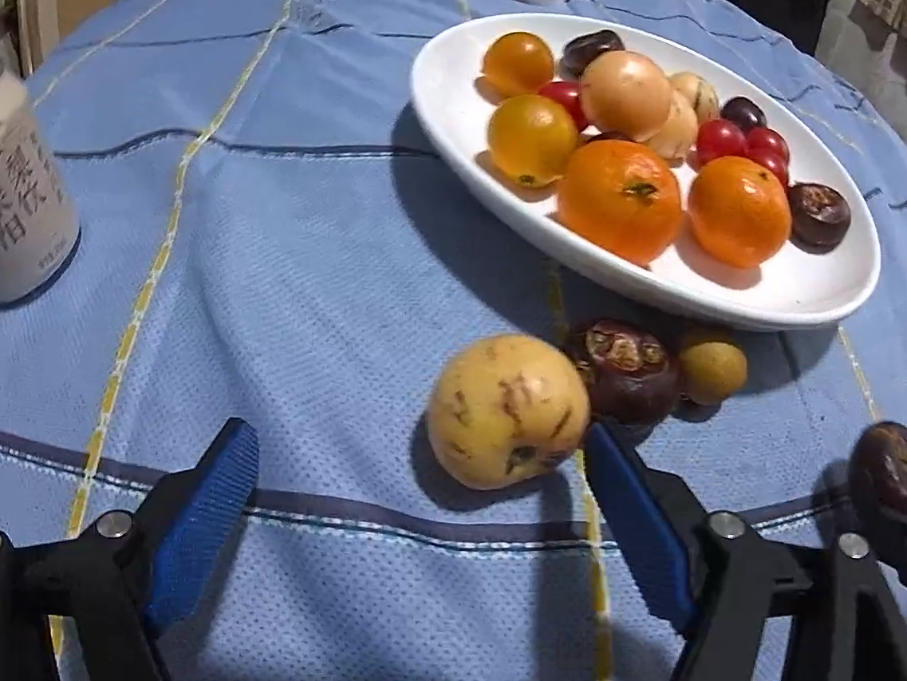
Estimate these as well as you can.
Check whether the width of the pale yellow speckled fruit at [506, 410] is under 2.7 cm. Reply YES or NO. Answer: NO
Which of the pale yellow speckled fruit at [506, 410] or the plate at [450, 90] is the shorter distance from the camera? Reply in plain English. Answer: Comparing how far the pale yellow speckled fruit at [506, 410] and the plate at [450, 90] are from the camera, the nearer is the pale yellow speckled fruit.
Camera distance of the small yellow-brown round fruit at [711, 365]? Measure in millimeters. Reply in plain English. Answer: From the viewpoint of this photo, the small yellow-brown round fruit at [711, 365] is 134 mm away.
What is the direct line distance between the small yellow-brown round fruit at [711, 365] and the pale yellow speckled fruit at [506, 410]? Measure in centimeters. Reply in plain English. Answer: The vector from the small yellow-brown round fruit at [711, 365] to the pale yellow speckled fruit at [506, 410] has a length of 7.7 cm.
